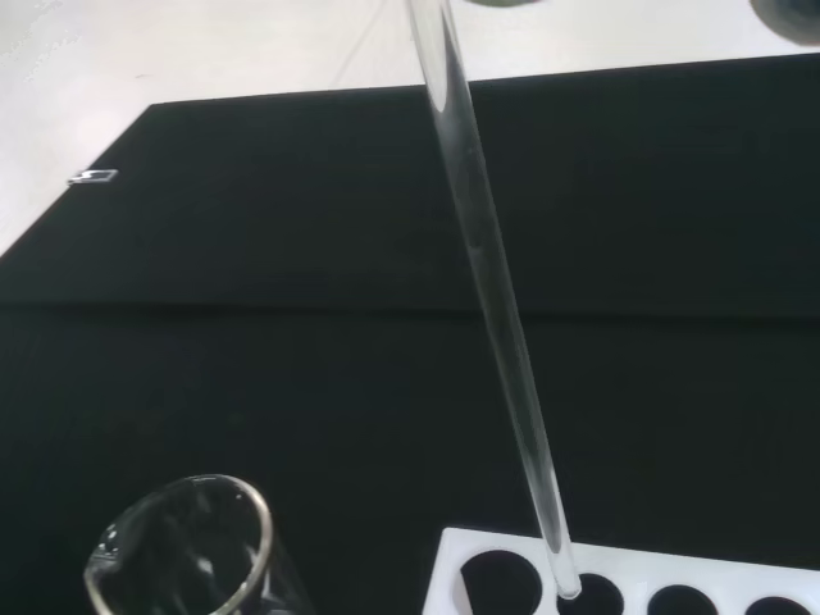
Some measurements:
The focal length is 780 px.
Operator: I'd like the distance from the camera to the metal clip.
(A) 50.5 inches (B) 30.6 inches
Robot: B
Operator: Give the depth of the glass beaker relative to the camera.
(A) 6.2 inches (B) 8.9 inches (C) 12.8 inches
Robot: C
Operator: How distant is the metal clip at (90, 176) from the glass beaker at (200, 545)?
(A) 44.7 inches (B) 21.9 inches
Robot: B
